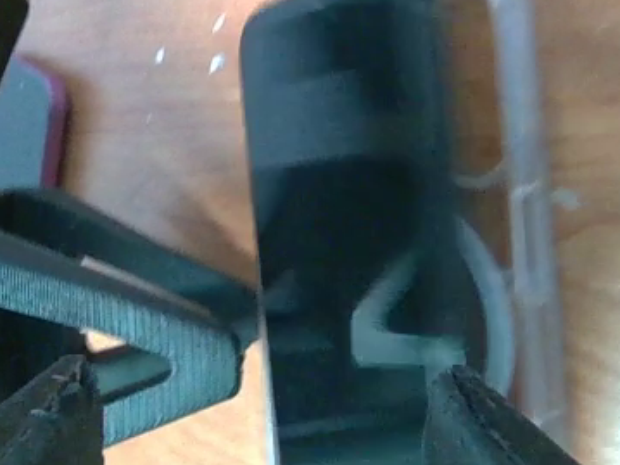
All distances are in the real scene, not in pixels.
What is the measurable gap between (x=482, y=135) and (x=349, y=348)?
0.05 metres

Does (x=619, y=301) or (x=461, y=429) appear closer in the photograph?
(x=461, y=429)

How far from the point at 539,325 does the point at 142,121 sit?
0.15 meters

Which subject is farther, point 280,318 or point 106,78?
point 106,78

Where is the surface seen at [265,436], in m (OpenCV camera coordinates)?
(-0.013, 0.056, 0.195)

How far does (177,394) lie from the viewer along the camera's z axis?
15.3cm

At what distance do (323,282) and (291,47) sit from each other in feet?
0.17

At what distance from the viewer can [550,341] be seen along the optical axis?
13.6 centimetres

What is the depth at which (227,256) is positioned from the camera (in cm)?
20.1

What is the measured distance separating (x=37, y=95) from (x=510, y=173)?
19.3 centimetres

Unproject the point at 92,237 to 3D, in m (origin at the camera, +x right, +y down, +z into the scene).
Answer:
(-0.062, 0.001, 0.189)

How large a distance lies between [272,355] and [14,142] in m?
0.17

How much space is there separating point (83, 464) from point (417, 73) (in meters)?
0.09

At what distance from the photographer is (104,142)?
0.24 m

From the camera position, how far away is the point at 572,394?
0.442 feet

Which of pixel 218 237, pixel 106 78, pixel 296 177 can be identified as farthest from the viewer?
pixel 106 78

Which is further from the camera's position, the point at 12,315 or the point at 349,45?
the point at 12,315

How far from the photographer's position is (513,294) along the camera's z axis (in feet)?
0.46

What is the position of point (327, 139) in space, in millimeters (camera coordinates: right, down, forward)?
(4, -20, 144)

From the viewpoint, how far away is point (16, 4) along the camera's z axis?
0.547ft

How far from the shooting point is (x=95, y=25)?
244 mm

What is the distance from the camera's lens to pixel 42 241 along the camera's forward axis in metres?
0.19

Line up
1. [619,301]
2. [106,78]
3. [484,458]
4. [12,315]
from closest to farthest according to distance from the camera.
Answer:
[484,458] → [619,301] → [12,315] → [106,78]
